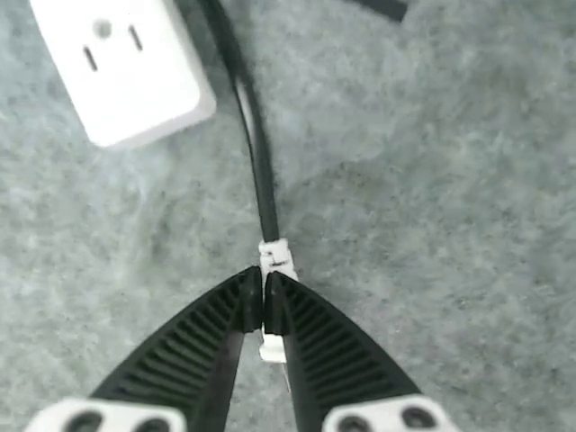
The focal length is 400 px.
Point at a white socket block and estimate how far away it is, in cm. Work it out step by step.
Pixel: (127, 64)
Edge pixels: (64, 83), (186, 30)
Apparent size = sqrt((186 - 64)^2 + (83 - 30)^2) = 133 px
Actual size ≈ 3.2 cm
Distance from the camera = focal length * actual size / apparent size = 400 * 3.2 / 133 = 9.6 cm
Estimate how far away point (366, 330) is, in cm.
14.1
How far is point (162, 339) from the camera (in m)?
0.094
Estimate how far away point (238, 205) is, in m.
0.128
